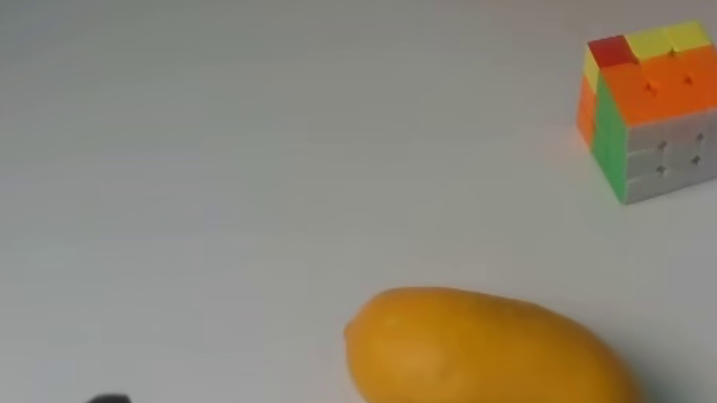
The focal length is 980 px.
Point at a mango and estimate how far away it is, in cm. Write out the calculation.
Position in the image: (476, 373)
Edge pixels: (346, 353), (641, 398)
Span in the image = sqrt((641 - 346)^2 + (398 - 353)^2) = 298 px
Physical span: about 11.6 cm
Distance from the camera = focal length * physical span / span in the image = 980 * 11.6 / 298 = 38.1 cm
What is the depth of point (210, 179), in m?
0.508
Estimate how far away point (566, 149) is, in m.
0.506
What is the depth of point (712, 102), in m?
0.441
